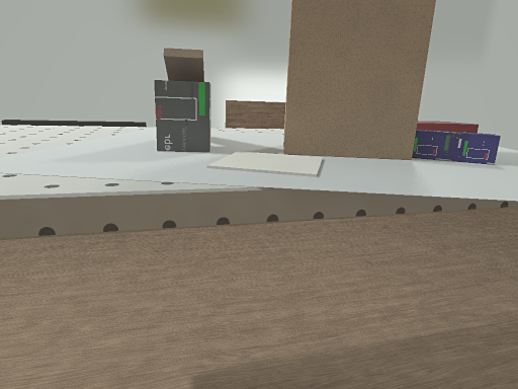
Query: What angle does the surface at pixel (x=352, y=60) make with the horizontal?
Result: Around 90°
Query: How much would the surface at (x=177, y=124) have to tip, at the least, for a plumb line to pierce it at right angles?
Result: Around 90°
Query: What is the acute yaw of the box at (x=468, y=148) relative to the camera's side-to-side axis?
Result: Around 21°
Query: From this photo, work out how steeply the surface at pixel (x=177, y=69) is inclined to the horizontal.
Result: Around 35°
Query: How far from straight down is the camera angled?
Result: Around 75°
